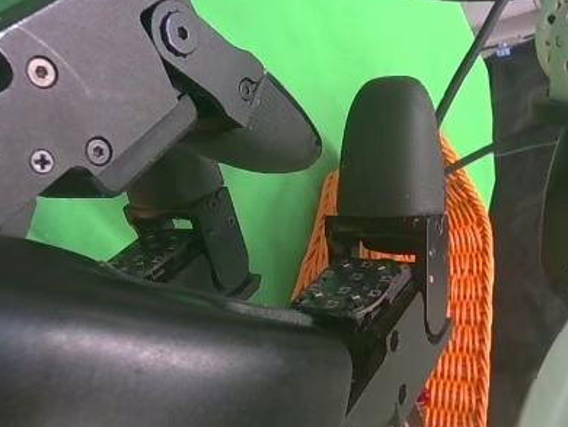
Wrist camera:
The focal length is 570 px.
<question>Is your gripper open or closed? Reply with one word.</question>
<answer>Open</answer>
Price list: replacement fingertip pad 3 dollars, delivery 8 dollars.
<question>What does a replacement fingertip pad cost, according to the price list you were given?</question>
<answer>A replacement fingertip pad costs 3 dollars.</answer>
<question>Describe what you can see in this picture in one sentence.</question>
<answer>Dark robotic fingers with exposed screws and small circuit boards are in front of an orange wicker basket and a bright green surface.</answer>
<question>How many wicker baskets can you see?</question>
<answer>One wicker basket.</answer>
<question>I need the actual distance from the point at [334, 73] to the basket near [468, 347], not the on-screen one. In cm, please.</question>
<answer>25.8 cm</answer>
